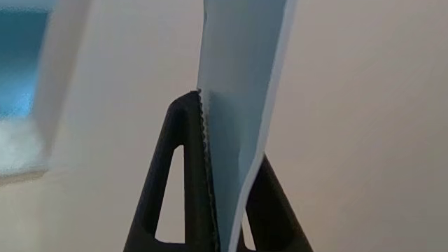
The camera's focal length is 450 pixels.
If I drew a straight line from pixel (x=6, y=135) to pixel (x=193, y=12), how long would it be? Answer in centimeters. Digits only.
100.4

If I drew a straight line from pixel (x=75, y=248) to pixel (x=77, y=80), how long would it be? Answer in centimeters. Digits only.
35.5

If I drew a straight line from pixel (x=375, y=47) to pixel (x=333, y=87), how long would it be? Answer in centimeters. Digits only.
3.6

